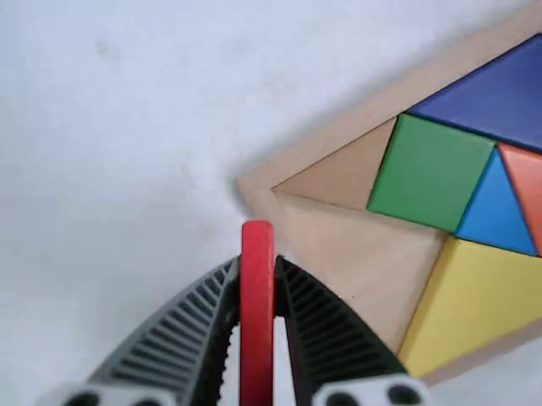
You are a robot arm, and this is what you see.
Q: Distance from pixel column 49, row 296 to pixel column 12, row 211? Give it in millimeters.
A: 38
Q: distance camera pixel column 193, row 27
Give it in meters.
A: 0.129
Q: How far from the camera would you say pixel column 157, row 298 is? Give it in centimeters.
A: 16.0
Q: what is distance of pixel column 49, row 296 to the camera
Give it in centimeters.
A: 16.0
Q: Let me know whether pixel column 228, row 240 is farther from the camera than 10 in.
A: No
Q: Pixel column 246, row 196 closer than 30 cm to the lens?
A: Yes
